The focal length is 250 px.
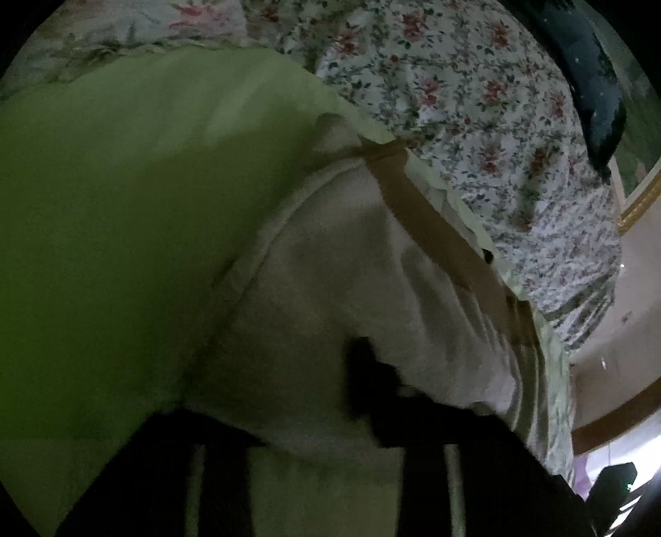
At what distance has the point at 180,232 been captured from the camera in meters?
0.12

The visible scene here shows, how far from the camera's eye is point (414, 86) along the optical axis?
0.28 meters

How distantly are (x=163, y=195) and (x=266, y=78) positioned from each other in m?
0.21

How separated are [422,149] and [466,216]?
0.430ft

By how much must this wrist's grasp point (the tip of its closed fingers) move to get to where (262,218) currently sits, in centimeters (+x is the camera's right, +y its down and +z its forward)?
(-3.8, -7.1, 1.9)

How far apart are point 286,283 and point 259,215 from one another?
0.06m

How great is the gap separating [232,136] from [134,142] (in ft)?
0.25

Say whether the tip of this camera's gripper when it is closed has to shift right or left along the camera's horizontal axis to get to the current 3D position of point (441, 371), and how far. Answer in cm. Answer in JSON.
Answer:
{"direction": "right", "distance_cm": 7.7}

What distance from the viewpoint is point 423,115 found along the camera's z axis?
0.32 m

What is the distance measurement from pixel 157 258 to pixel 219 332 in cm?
5.0

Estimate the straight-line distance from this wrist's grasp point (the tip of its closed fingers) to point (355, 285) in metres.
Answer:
0.04

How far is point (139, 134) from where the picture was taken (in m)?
0.12

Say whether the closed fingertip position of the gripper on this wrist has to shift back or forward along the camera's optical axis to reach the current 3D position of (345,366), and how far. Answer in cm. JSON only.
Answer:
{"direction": "back", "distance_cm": 2.0}

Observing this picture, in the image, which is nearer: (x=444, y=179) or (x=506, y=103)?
(x=506, y=103)

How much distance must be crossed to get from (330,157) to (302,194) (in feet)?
0.23

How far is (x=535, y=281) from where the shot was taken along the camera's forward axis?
0.46 metres

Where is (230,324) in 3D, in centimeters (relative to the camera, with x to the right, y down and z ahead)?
(-3.9, 1.9, 10.1)

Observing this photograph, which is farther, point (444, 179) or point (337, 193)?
point (444, 179)

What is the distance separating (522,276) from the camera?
0.46 metres

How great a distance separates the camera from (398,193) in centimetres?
20.3

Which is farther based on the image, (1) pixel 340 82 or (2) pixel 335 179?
(1) pixel 340 82

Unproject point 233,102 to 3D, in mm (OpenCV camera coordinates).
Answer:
(-81, -158, 179)

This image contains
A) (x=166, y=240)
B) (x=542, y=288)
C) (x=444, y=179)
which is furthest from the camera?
(x=542, y=288)

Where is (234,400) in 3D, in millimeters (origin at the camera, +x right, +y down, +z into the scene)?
(-35, 48, 87)

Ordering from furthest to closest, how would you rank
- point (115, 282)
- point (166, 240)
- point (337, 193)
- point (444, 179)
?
point (444, 179) > point (337, 193) > point (166, 240) > point (115, 282)

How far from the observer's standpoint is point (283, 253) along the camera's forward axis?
0.400 feet

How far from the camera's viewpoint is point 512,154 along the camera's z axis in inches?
11.84
